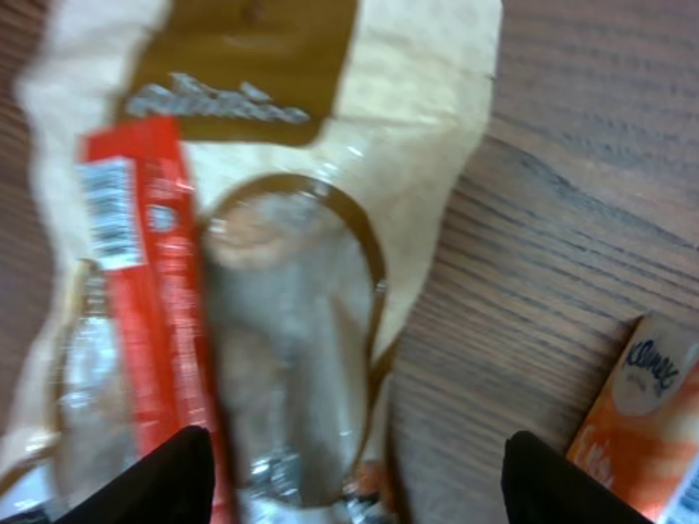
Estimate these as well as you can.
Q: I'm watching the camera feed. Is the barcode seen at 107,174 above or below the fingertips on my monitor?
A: above
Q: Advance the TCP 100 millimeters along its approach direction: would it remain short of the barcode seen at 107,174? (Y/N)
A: N
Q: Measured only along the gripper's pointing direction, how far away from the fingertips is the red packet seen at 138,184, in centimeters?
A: 6.8 centimeters
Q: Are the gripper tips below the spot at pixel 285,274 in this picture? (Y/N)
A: Y
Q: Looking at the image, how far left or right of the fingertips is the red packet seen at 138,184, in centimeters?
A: 6.5 centimeters left
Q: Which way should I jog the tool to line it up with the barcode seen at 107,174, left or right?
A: left
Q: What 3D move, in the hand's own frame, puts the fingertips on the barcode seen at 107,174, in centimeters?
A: 7.5 centimeters left / 3.7 centimeters up / 7.1 centimeters forward
